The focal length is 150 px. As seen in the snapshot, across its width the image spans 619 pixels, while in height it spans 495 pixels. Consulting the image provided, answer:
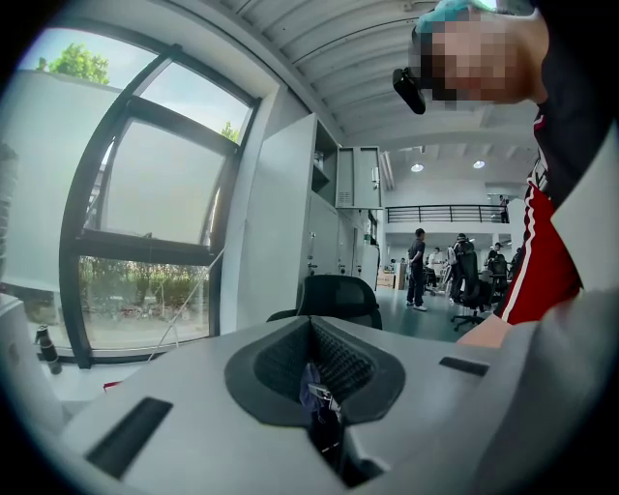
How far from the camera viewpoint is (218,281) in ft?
2.97

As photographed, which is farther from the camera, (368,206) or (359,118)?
(359,118)

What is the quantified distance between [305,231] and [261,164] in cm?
55.4

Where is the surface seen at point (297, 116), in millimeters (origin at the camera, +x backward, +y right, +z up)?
(-1172, -128, 1280)

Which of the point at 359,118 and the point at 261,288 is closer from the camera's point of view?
the point at 261,288

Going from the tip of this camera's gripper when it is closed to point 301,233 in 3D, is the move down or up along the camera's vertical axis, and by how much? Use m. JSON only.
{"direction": "up", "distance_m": 0.099}

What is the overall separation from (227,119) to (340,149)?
1023 millimetres

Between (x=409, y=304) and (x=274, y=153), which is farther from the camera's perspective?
(x=409, y=304)

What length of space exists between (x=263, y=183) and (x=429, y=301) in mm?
4055

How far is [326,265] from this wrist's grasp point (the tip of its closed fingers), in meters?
0.60

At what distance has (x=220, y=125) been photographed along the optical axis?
2.895ft

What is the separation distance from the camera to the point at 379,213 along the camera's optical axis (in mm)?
5315

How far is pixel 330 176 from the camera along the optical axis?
0.86 meters

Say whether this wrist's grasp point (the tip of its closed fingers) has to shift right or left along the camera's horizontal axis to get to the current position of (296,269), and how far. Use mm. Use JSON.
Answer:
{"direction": "left", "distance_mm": 60}

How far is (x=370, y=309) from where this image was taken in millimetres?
583

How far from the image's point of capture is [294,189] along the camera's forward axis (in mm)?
598

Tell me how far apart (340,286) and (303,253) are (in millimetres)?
200

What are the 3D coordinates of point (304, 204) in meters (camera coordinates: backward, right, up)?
(-0.558, -0.024, 0.160)

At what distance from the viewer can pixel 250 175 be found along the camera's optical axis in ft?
2.77

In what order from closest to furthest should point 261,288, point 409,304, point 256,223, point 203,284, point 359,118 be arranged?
point 261,288 → point 256,223 → point 203,284 → point 359,118 → point 409,304

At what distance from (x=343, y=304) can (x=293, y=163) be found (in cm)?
64.9

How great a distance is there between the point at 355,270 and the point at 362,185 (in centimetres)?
59.7

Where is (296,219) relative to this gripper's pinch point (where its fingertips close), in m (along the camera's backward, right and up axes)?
(-0.459, -0.063, 0.154)

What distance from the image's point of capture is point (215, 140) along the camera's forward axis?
2.746 feet

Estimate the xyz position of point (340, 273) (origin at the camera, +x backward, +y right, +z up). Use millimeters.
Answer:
(-816, 174, -158)

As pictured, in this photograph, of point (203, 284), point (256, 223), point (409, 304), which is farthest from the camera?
point (409, 304)

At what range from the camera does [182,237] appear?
2.718 ft
